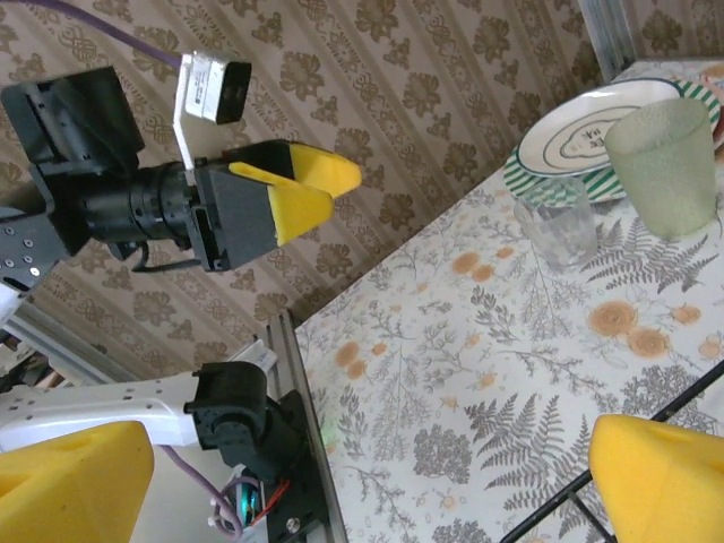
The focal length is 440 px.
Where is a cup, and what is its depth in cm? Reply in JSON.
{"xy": [549, 231], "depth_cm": 45.1}
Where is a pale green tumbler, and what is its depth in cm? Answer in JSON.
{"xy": [660, 147], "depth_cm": 36.1}
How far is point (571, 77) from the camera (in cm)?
76.8
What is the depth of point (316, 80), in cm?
66.1
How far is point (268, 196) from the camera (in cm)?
24.5
